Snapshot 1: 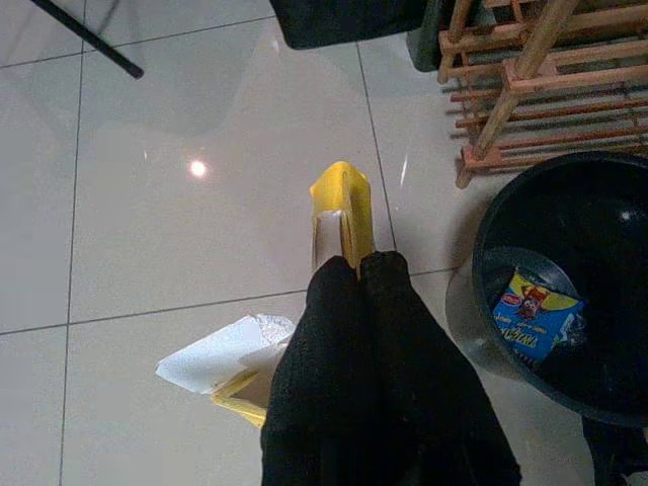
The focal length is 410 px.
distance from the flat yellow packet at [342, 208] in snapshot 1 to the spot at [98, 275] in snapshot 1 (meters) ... 0.777
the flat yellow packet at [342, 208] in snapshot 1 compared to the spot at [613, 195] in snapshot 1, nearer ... flat yellow packet at [342, 208] in snapshot 1
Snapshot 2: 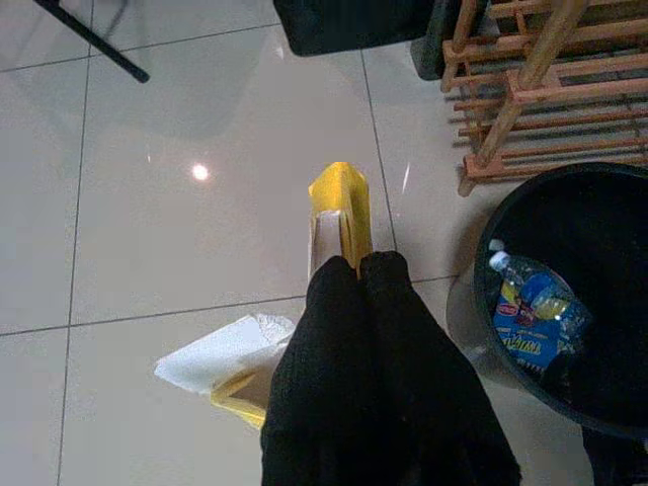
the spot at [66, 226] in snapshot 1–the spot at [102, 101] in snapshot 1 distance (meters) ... 0.266
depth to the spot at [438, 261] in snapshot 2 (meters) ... 0.695
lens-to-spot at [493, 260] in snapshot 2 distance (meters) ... 0.650
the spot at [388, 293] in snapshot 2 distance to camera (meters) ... 0.077
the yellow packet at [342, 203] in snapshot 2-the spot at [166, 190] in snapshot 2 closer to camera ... yellow packet at [342, 203] in snapshot 2
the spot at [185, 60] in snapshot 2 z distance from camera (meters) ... 0.858
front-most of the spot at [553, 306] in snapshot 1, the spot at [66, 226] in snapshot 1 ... spot at [553, 306] in snapshot 1
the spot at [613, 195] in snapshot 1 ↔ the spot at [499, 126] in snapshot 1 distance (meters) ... 0.153
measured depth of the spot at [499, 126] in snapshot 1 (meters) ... 0.521
